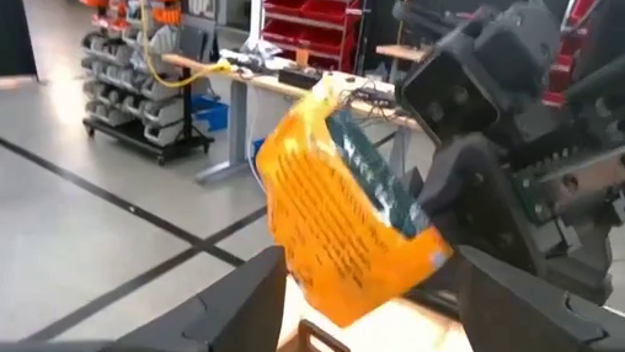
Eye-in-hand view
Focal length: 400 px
Please compare the spot at (254, 74) and the spot at (511, 268) and say which is nearer to the camera. The spot at (511, 268)
Looking at this photo, is the spot at (53, 70) or the spot at (519, 312) farther from where the picture was taken? The spot at (53, 70)
I want to know how far the spot at (186, 195) is from the camera. [m] 2.62 m
Camera-to-spot at (244, 32) range? [m] 5.48 m
Depth reading at the spot at (23, 244)? [m] 1.98 m
